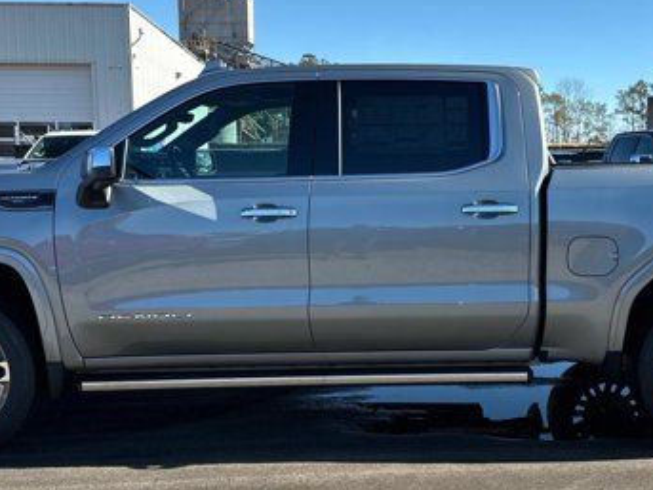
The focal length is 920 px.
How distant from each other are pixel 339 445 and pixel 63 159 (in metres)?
2.18

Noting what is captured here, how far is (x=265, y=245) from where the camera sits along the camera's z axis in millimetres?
4819

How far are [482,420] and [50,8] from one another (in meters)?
26.5

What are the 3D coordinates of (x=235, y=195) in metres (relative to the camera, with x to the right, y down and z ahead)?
(-0.47, -0.26, 4.84)

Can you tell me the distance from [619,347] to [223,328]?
7.03 ft

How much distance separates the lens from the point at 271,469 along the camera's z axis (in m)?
4.82

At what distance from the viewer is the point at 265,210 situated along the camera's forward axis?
15.8ft

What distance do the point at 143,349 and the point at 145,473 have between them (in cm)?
65

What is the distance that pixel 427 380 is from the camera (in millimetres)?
4916

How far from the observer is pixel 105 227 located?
4826mm

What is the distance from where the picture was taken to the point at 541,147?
4948 millimetres

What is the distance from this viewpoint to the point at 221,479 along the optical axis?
4.69 m

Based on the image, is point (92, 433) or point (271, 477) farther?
point (92, 433)

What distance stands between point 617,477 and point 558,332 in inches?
31.8

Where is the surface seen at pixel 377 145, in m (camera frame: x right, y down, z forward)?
(0.28, -0.53, 4.97)

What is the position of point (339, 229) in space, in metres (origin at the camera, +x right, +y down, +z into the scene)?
(0.07, -0.08, 4.81)

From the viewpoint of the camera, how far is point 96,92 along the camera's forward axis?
29598 mm

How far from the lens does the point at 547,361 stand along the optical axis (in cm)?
505

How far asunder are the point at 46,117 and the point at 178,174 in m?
26.3
